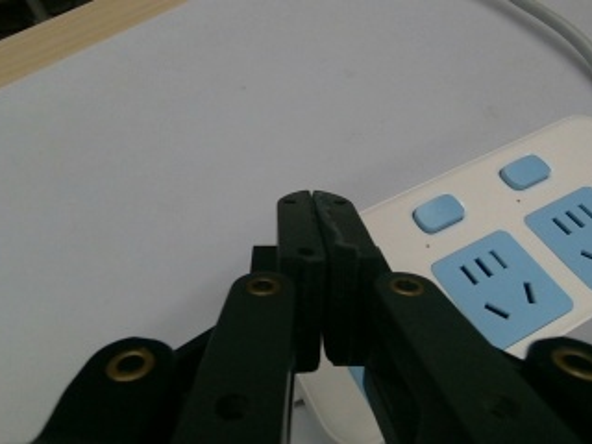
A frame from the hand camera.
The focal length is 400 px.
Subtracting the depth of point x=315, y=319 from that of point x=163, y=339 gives 8.1cm.
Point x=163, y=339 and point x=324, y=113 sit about 14.5cm from each other.
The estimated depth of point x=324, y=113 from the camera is 22.7cm.
